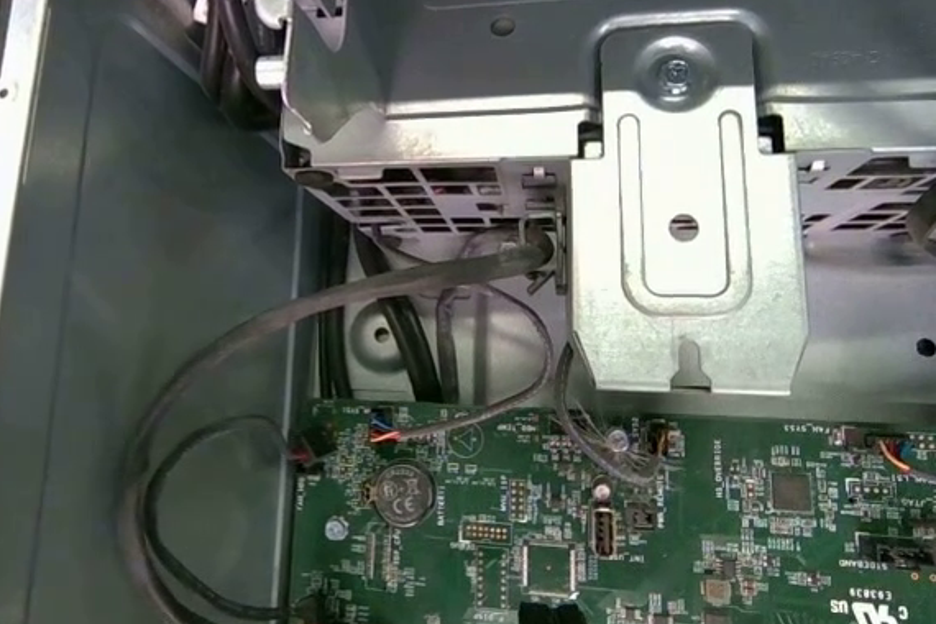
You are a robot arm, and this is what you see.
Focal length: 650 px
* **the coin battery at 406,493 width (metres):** 0.022
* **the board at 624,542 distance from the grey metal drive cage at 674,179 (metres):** 0.131
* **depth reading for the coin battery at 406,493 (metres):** 0.219
